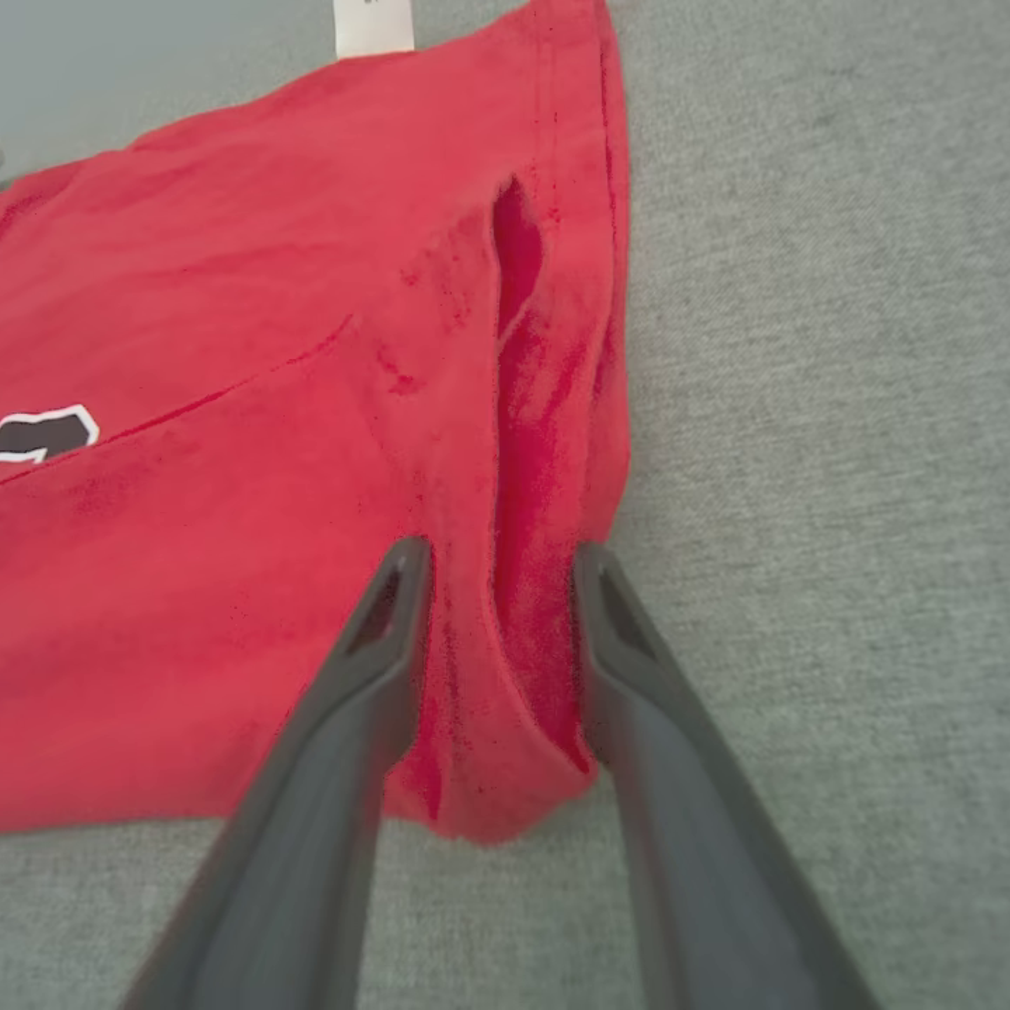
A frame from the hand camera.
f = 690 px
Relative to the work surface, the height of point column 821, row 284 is 0.00 m.
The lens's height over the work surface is 0.12 m.
